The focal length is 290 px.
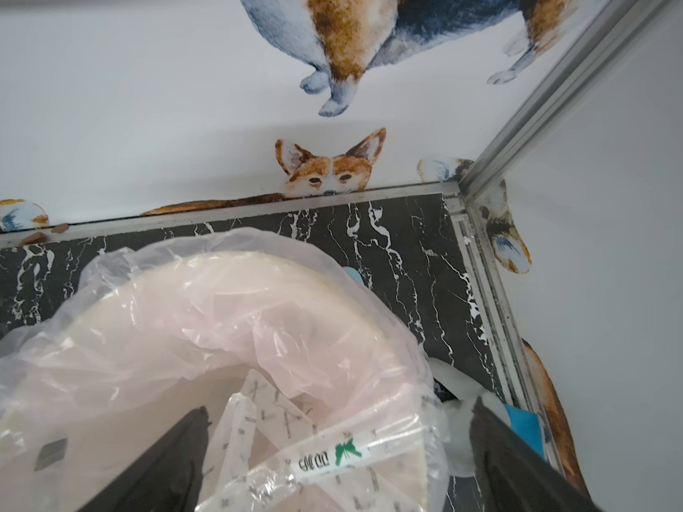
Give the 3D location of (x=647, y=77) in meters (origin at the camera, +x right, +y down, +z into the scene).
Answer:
(0.285, -0.155, 0.270)

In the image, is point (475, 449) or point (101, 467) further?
point (101, 467)

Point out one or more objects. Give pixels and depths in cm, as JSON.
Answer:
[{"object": "discarded sleeve", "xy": [329, 461], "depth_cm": 14.3}]

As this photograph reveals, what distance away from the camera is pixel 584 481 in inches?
14.88

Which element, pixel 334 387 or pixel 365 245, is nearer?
pixel 334 387

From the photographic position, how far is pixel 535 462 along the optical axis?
0.07 meters

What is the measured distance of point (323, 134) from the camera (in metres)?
0.36

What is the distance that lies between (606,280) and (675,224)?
0.267 ft

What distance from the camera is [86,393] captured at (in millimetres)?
135

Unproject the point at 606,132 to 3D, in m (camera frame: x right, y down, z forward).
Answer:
(0.284, -0.123, 0.308)

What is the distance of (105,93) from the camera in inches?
10.58

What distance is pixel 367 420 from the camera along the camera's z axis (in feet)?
0.47

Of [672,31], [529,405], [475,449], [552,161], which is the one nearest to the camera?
[475,449]

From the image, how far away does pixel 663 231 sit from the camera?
0.888 ft

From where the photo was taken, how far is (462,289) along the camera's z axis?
0.42 metres

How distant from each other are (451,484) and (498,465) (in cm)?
34.4

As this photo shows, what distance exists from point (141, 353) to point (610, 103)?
45.9cm

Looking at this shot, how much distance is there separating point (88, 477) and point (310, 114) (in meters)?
0.33
